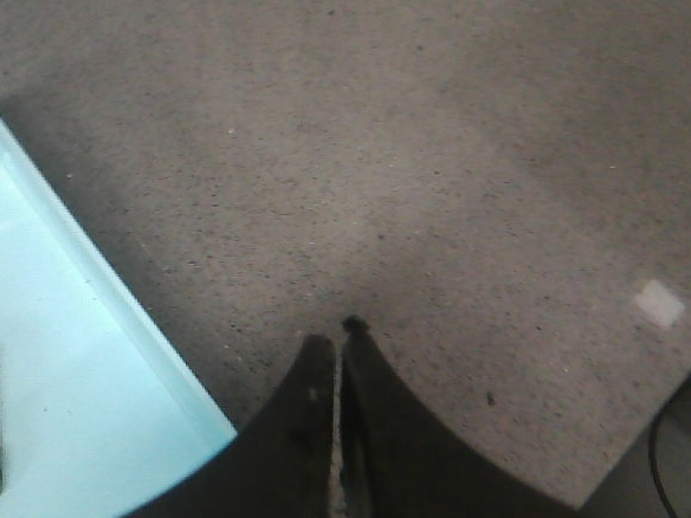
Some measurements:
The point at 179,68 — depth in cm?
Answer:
48.8
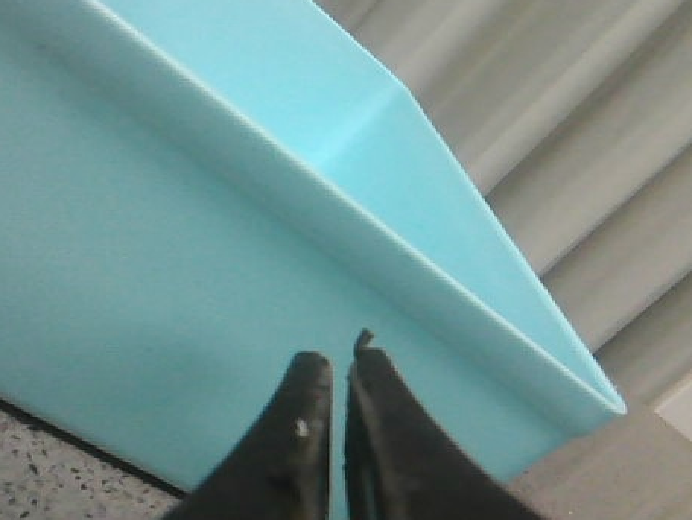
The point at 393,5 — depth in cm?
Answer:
64.0
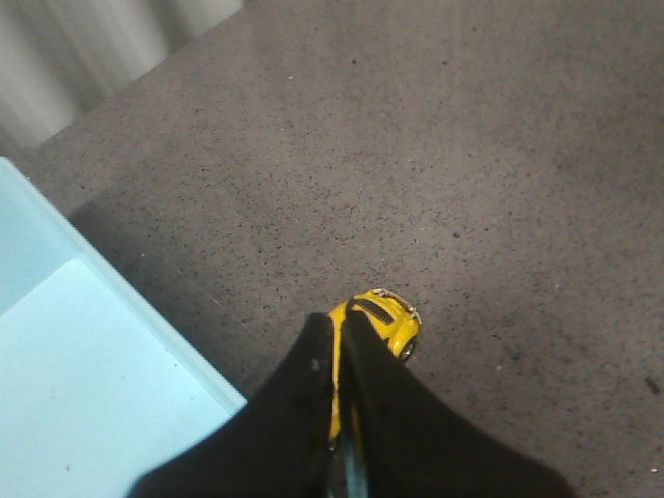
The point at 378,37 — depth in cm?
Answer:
51.9
